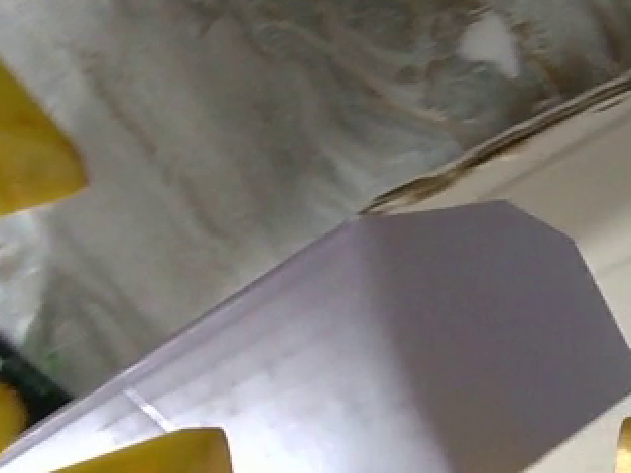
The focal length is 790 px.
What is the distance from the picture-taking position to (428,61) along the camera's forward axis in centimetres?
25.5

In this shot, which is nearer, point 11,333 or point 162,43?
point 162,43

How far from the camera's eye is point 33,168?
0.592 ft

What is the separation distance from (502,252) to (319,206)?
204 millimetres

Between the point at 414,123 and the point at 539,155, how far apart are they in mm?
48

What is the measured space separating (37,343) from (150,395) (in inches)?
15.78

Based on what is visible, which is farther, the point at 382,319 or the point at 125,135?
the point at 125,135

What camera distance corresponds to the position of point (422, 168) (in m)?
0.272

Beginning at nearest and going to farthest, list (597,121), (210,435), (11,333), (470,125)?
1. (210,435)
2. (597,121)
3. (470,125)
4. (11,333)

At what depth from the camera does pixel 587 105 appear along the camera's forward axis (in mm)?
223

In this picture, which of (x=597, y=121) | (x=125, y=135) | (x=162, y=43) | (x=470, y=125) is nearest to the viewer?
(x=597, y=121)

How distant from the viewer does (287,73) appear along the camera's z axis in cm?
30.0

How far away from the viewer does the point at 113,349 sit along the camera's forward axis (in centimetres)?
45.4

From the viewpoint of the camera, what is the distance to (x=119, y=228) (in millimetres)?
411

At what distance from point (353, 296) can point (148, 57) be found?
0.276 m

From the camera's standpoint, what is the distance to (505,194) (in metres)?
0.253

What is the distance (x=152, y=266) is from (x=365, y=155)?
0.158 meters

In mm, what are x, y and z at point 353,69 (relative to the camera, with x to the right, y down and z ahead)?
(14, -60, 277)

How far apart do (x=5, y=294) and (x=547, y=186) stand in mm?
390

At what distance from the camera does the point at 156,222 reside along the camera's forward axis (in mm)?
388

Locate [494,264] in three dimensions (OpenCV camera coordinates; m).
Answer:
(0.025, 0.004, 0.108)

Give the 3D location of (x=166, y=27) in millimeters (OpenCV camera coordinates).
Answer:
(-63, -89, 337)
